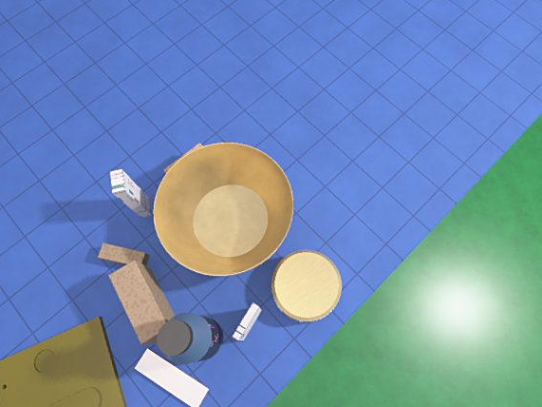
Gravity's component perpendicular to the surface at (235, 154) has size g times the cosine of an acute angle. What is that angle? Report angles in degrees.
around 69 degrees
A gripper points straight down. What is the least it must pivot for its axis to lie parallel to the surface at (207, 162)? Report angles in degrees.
around 26 degrees
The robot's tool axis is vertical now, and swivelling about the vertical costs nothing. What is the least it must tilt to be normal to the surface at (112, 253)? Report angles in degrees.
around 0 degrees
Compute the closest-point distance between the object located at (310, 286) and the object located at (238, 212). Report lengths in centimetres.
around 1.7cm
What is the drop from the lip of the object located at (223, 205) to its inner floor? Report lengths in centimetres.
around 6.3cm
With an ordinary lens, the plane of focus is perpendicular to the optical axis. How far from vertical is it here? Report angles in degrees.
around 71 degrees
